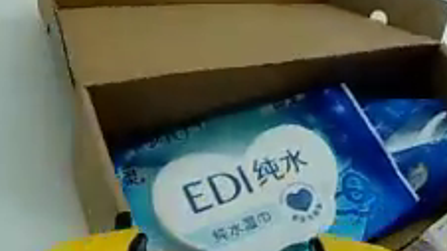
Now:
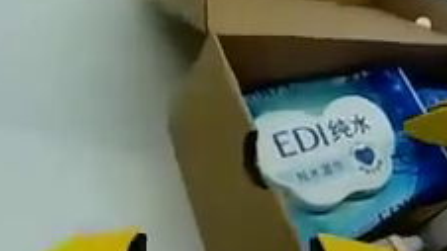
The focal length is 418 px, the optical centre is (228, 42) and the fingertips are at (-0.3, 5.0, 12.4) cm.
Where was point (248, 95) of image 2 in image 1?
[145, 146]
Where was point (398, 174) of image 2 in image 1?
[343, 216]
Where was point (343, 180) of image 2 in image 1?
[272, 234]
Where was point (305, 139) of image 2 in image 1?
[223, 188]
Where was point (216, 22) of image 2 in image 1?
[85, 71]
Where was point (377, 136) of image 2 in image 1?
[316, 173]
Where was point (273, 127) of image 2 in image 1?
[183, 178]
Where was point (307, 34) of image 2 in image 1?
[208, 66]
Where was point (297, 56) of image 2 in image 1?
[204, 90]
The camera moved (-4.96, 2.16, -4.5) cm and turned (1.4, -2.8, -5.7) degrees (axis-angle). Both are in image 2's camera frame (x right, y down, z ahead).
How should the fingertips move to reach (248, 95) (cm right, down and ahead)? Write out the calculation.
In image 1: (145, 146)
Lens distortion: small
With the camera's turn undone = (145, 146) rotated by (-1.4, 2.8, 5.7) degrees = (155, 148)
Shift in x = 155 − 248 = -93 px
Pixels from centre = 155 − 228 = -73 px
Depth = (focal length × move right − pixels from centre × move ahead) ÷ shift = (418 × (-4.96) − (-73) × (-4.5)) ÷ (-93) = (-2073.28 − 328.5) ÷ (-93) = -2401.78 ÷ (-93) = 25.8 cm
Right of the camera = (x − centre x) × depth ÷ focal length = (248 − 228) × 25.8 ÷ 418 = 1.2 cm
Down from the camera = (y − centre y) × depth ÷ focal length = (95 − 42) × 25.8 ÷ 418 = 3.3 cm
Offset = (right, down, depth) − fingertips = (1.2, 3.3, 25.8) − (-0.3, 5.0, 12.4) = (1.5, -1.7, 13.4) cm
Is that point where the fingertips would close? no
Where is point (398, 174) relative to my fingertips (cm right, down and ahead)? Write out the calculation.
In image 1: (343, 216)
Lens distortion: significant, but it mostly cancels in the depth
With the camera's turn undone = (343, 216) rotated by (-1.4, 2.8, 5.7) degrees = (348, 243)
Shift in y = 243 − 174 = 69 px
Pixels from centre = 243 − 42 = 201 px
Depth = (focal length × move down − pixels from centre × move ahead) ÷ shift = (418 × 2.16 − 201 × (-4.5)) ÷ 69 = (902.88 − (-904.5)) ÷ 69 = 1807.38 ÷ 69 = 26.2 cm
Right of the camera ≈ 11.8 cm
Down from the camera ≈ 9.1 cm
Offset = (right, down, depth) − fingertips = (11.8, 9.1, 26.2) − (-0.3, 5.0, 12.4) = (12.1, 4.1, 13.8) cm
Is that point where the fingertips would close? no
